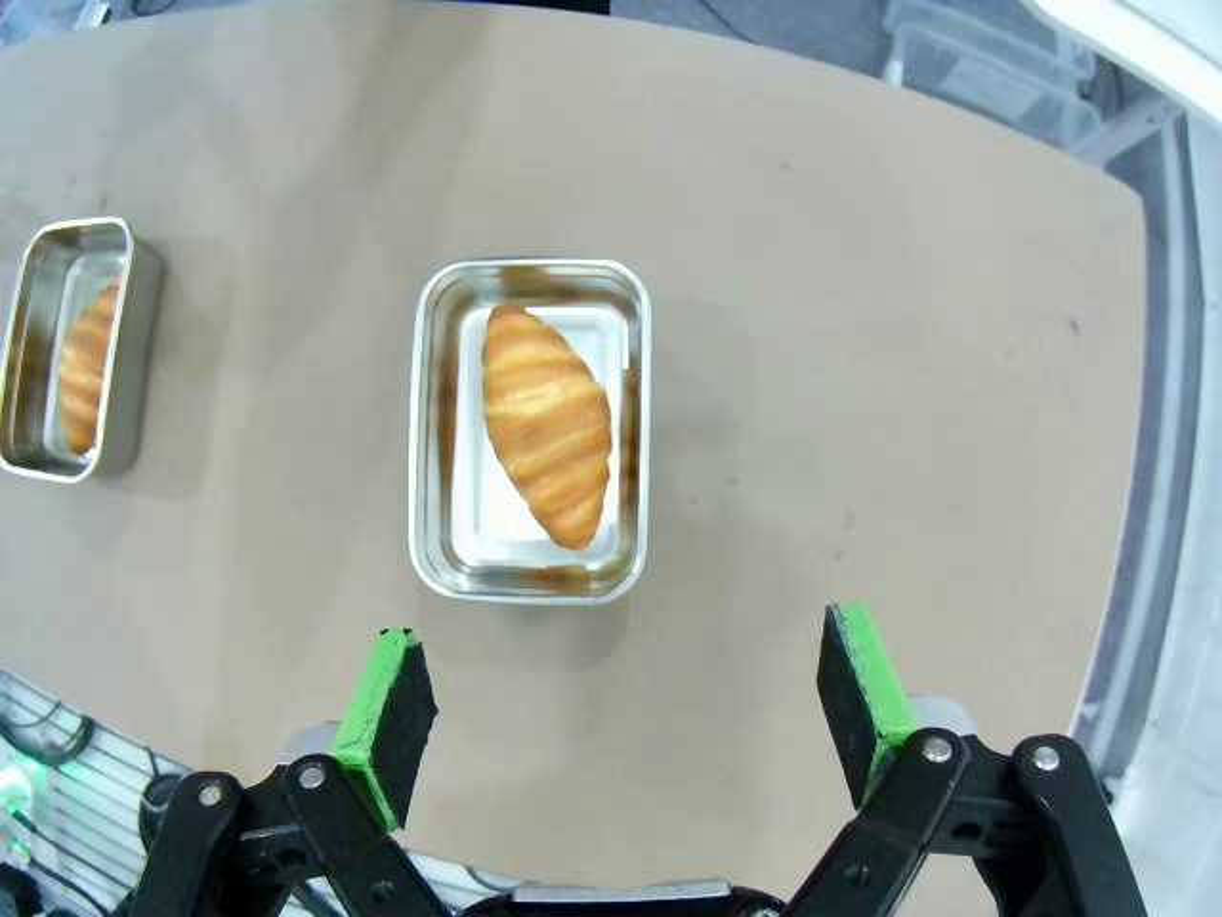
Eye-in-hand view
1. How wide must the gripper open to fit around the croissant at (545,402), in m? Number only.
0.067
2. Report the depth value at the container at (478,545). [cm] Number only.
41.6
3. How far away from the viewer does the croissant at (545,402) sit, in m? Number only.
0.366
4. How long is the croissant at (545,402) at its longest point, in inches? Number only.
4.6
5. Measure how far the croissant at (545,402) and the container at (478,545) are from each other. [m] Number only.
0.106
